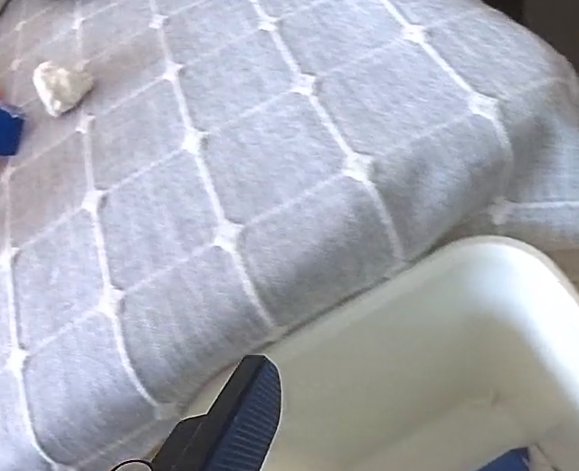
the point at (324,292) depth	26.2 centimetres
distant one of the point at (293,56), the point at (309,287)	The point at (293,56)
farther object (the point at (502,131) | the point at (311,376))	The point at (311,376)
the point at (316,389) z distance from camera	32.7 centimetres
direct distance the point at (108,163)–the point at (311,376)	17.3 centimetres
distance camera to the point at (108,163)	32.6 centimetres
